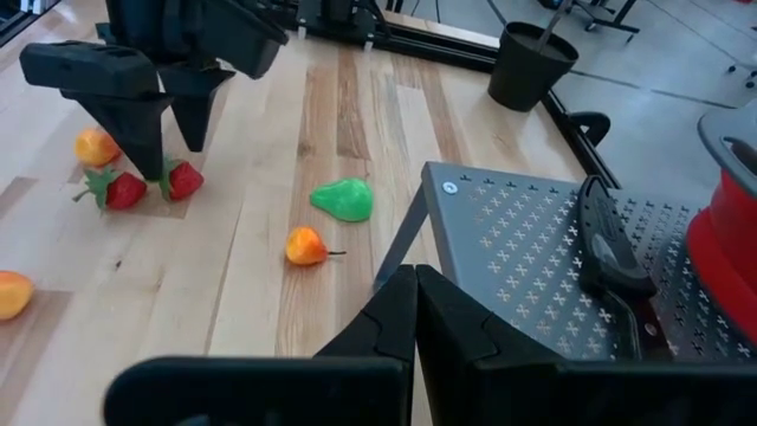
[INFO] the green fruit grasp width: 1.5in.
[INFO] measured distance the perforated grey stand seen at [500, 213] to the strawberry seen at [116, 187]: 11.4in.
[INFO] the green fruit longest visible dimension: 2.3in.
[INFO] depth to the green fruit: 14.5in.
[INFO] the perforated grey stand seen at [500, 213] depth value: 8.8in.
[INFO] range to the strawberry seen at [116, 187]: 11.9in.
